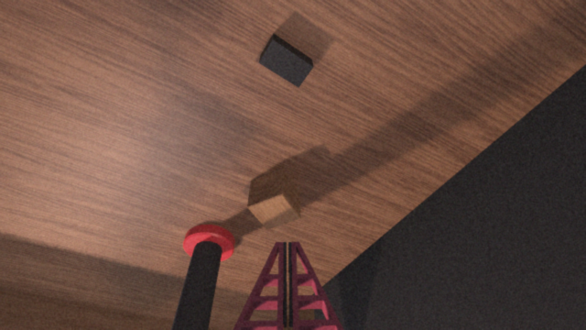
Between the block @ column 286, row 60 and the point at column 144, row 118, the nearer to the camera turns out to be the block @ column 286, row 60.
The vector from the point at column 177, row 302 to the point at column 355, row 61 has a length of 66 cm.
The point at column 320, row 53 is at a depth of 33 cm.
The point at column 177, row 302 is at a depth of 69 cm.
The distance from the camera to the point at column 443, row 29 is 32 cm.
Along the camera's viewing axis, the point at column 355, row 61 is 34 cm out.
From the lens, the point at column 59, row 133 is about 39 cm away.
